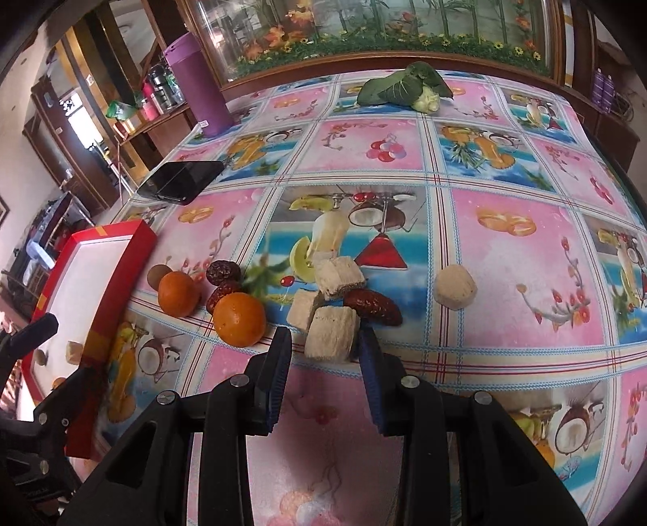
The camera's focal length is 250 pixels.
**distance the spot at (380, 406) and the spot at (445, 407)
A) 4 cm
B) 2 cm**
B

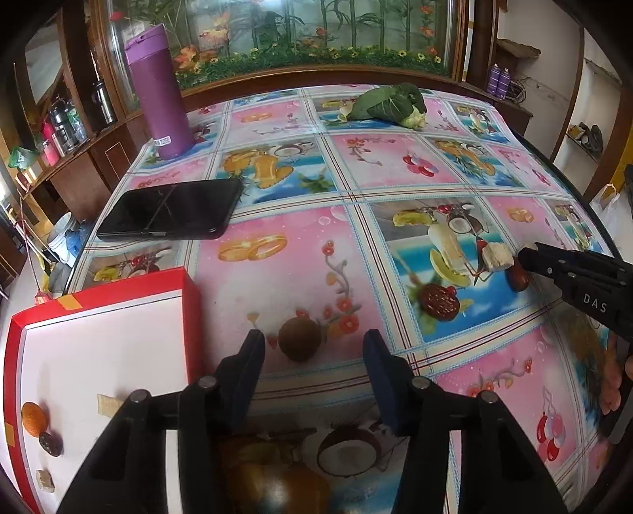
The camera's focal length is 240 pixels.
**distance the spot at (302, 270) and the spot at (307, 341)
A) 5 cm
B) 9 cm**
A

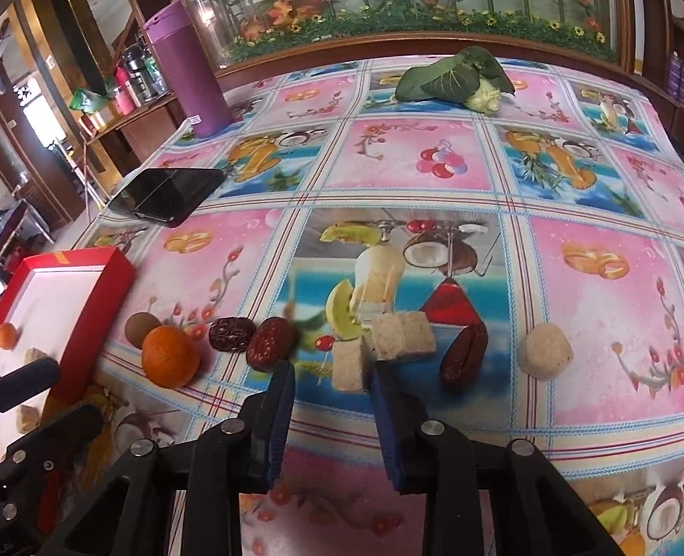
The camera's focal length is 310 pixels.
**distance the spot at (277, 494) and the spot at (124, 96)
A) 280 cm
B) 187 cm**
B

